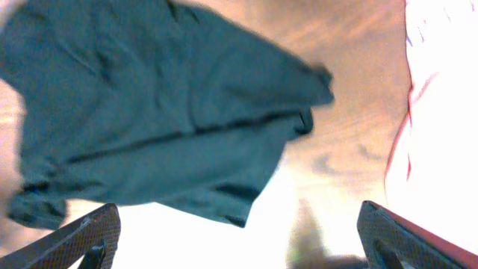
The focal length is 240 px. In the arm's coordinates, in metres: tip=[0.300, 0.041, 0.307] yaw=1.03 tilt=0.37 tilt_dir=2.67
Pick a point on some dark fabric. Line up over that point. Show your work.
Dark fabric: pixel (169, 101)
Where the gripper would land: (242, 143)
Offset right in the image ≈ -0.126 m
Offset up in the image ≈ 0.071 m
Image right, in the arm's axes = (cos(yaw), sin(yaw)) = (cos(1.03), sin(1.03)) = (0.515, 0.857)
Image up, in the arm's axes = (-sin(yaw), cos(yaw)) = (-0.857, 0.515)
Move = offset right × image right + offset up × image up = -0.126 × (0.515, 0.857) + 0.071 × (-0.857, 0.515) = (-0.126, -0.071) m
Target = tip + move = (0.300, 0.041) + (-0.126, -0.071) = (0.174, -0.030) m
Distance to move = √((-0.126)² + (-0.071)²) = 0.145 m
Lined up before moving (within 0.02 m)? 0.145 ≥ 0.02, so no
